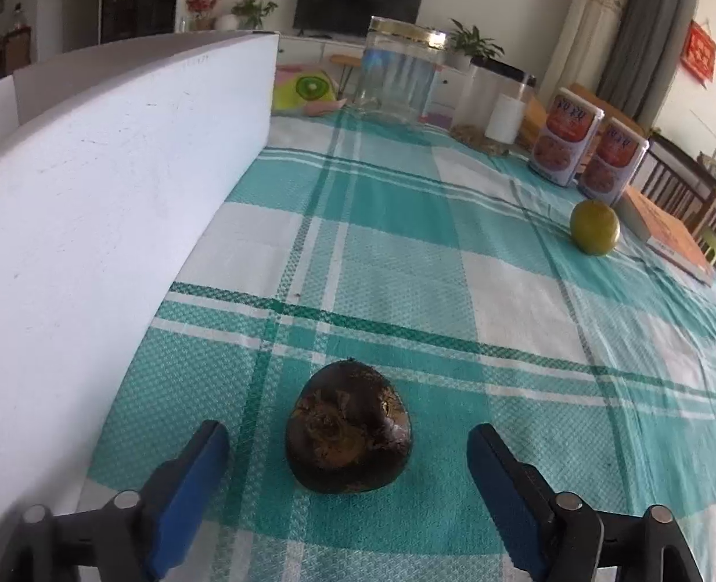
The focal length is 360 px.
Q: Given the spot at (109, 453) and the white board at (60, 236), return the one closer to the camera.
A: the white board at (60, 236)
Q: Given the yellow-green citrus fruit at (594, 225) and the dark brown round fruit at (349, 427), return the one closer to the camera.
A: the dark brown round fruit
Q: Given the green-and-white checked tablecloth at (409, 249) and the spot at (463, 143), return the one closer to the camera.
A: the green-and-white checked tablecloth at (409, 249)
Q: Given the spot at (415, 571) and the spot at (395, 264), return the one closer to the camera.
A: the spot at (415, 571)
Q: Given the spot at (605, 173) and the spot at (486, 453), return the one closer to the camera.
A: the spot at (486, 453)
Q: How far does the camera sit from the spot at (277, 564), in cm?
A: 8.4 centimetres
